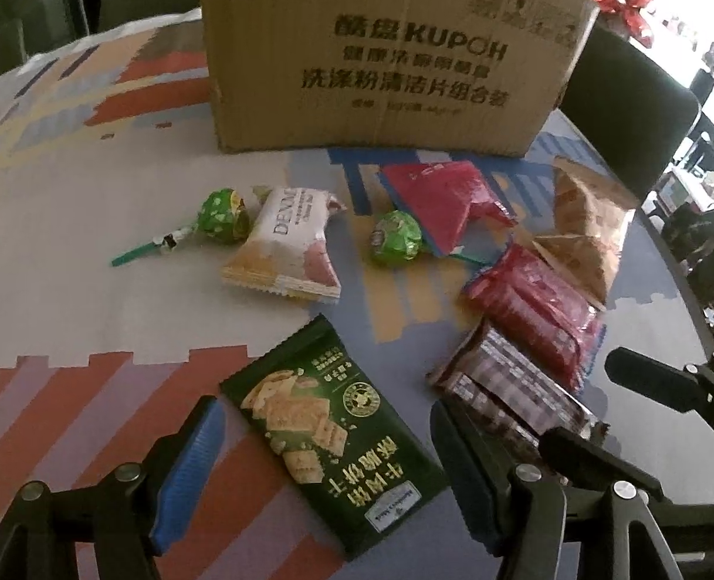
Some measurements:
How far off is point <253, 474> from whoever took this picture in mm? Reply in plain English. In camera coordinates, point <253, 474> has a depth of 119 millimetres.
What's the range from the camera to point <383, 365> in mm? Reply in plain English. Point <383, 365> sits 152 millimetres from the camera.
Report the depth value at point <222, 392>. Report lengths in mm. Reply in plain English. The depth of point <222, 392> is 134 millimetres.
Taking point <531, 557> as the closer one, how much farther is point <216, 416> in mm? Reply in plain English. In this image, point <216, 416> is behind point <531, 557> by roughly 53 millimetres.
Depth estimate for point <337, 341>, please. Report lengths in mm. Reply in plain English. The estimated depth of point <337, 341> from the camera is 147 millimetres.
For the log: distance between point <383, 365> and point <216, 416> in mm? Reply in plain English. The vector from point <383, 365> to point <216, 416> has a length of 76 millimetres.
